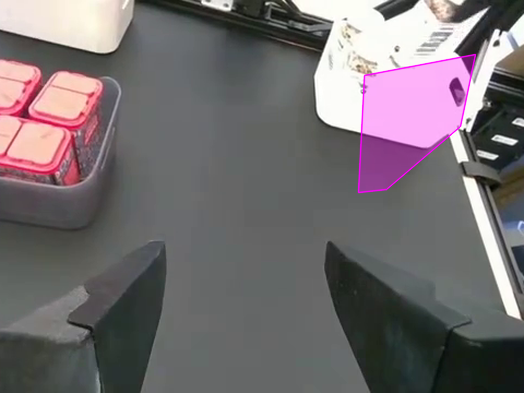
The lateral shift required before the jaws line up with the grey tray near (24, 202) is 0.167 meters left.
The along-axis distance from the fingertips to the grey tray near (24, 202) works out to 0.179 meters.
